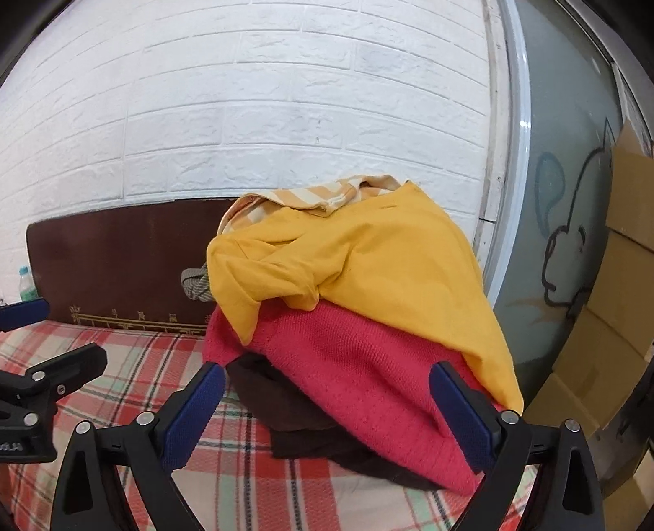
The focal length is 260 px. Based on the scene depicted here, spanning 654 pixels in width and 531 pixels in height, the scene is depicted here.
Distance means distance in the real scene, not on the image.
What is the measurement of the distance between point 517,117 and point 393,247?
18.19 inches

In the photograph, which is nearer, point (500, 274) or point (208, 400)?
point (208, 400)

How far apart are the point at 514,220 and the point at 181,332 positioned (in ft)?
2.280

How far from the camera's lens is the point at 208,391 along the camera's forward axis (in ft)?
0.271

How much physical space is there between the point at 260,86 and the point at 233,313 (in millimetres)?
351

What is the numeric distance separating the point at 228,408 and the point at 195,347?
0.411 ft

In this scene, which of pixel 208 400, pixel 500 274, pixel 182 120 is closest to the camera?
pixel 208 400

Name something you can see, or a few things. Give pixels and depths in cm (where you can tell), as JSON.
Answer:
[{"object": "plaid sheet", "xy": [129, 373], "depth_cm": 26.5}, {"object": "yellow shirt", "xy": [368, 263], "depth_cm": 25.2}, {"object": "water bottle", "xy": [26, 284]}, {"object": "pink knit sweater", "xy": [360, 373], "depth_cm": 22.4}, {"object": "dark brown garment", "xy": [292, 418], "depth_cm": 22.8}, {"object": "dark headboard", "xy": [124, 255], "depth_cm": 37.1}]

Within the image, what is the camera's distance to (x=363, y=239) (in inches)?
10.44

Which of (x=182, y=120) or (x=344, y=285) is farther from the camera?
(x=182, y=120)

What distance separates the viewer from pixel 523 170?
0.407 meters

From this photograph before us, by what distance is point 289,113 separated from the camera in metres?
0.354

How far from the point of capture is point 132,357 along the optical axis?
0.293 m

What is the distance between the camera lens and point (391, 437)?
0.193 m

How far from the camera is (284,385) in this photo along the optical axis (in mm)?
244

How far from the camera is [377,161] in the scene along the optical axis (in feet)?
1.297

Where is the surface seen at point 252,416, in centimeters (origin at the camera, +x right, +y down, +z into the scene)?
(-8.5, 16.8, 24.6)

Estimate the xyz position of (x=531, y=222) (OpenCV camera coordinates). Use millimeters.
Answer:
(471, -112, 456)
